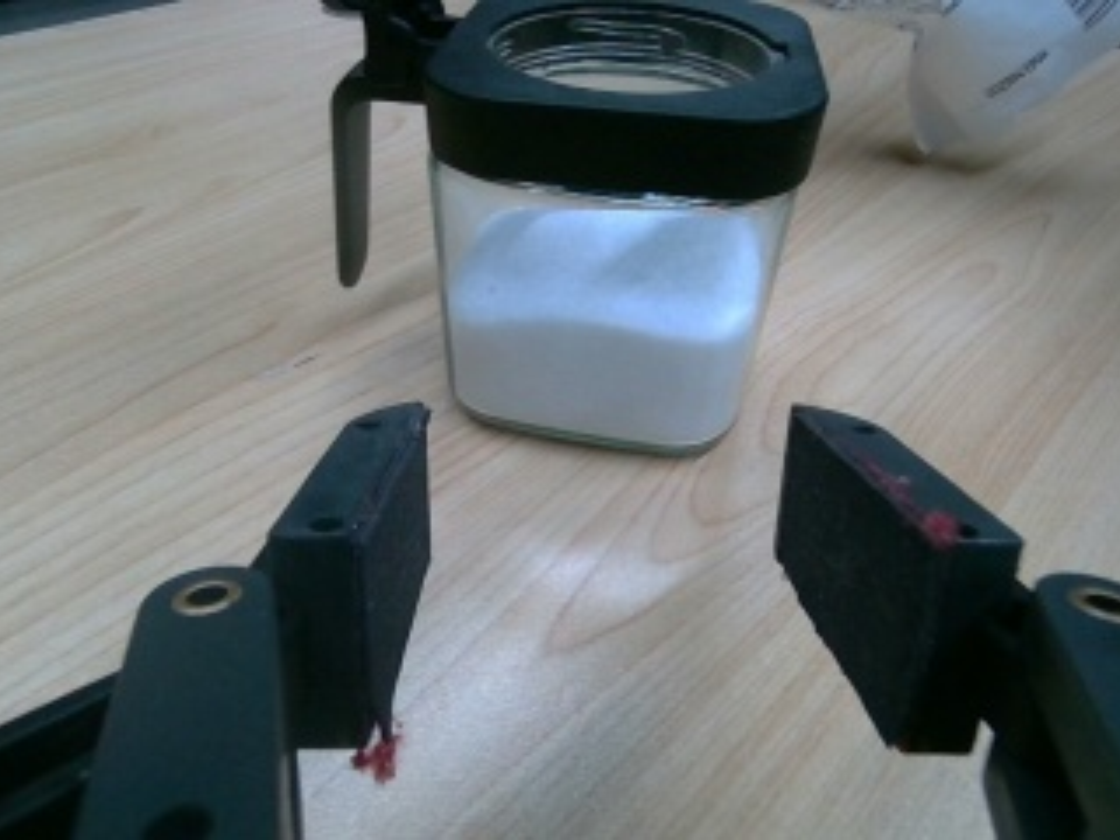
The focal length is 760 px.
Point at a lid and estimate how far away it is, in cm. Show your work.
Position in the image: (638, 96)
Edge pixels: (425, 99), (824, 99)
Apparent size = 824 - 425 = 399 px
Real size ≈ 7.0 cm
Depth = focal length * real size / apparent size = 760 * 7.0 / 399 = 13.3 cm
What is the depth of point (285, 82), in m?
0.357
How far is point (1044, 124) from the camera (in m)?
0.333
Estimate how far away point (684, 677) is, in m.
0.140
